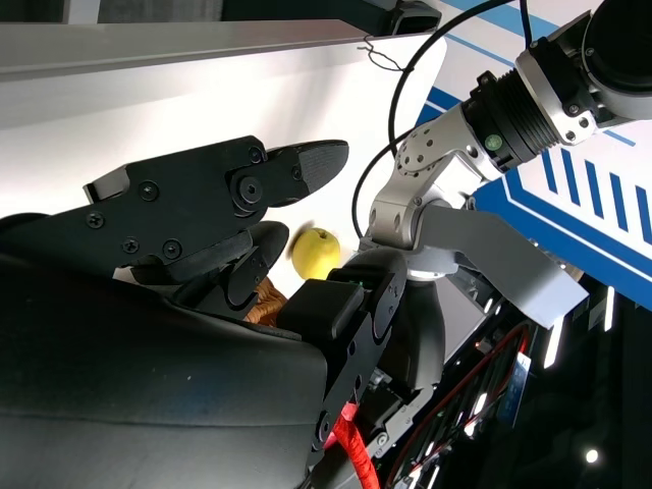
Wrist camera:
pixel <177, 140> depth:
0.235m
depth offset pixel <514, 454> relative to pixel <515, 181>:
2.972m
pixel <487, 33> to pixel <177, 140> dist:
1.195m
